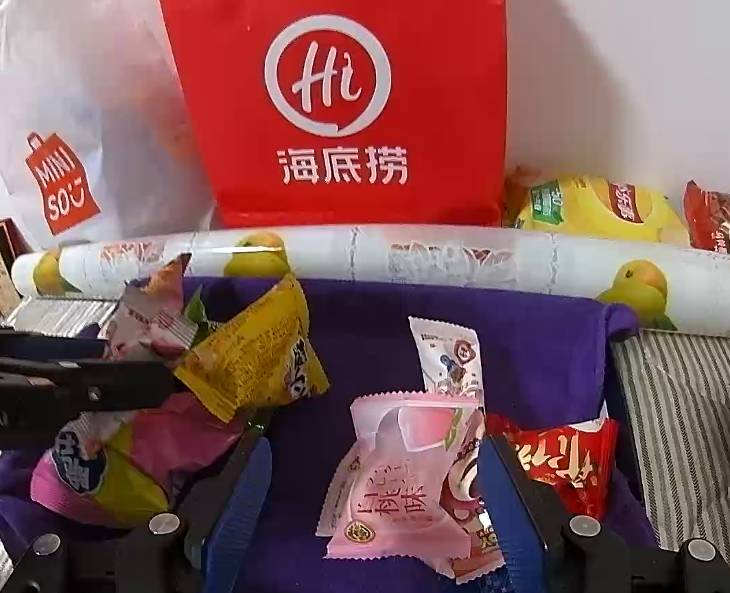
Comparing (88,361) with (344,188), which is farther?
(344,188)

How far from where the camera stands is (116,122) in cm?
27.2

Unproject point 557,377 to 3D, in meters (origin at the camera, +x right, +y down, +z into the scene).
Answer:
(0.105, 0.043, 0.211)

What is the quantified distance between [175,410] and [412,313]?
5.78 inches

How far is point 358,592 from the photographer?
0.148m

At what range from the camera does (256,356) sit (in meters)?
0.184

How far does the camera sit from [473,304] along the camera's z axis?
0.247 metres

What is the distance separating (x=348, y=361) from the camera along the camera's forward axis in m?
0.254

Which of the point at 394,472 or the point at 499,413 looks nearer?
the point at 394,472

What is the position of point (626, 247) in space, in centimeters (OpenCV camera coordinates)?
(16.3, -3.4, 22.9)

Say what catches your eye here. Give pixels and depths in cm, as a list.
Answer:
- rolled fruit-print sheet (435, 264): 25.0 cm
- white stick packet (446, 350): 19.6 cm
- pink peach packet (401, 476): 14.6 cm
- red packet (562, 459): 16.0 cm
- red Hi paper bag (339, 73): 23.8 cm
- purple cloth (379, 333): 26.2 cm

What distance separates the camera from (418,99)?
0.239 metres

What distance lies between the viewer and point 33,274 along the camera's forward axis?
336mm

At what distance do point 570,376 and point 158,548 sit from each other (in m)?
0.207

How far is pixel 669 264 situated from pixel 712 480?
0.136m

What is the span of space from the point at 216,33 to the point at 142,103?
0.101 m

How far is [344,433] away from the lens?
21.6 cm
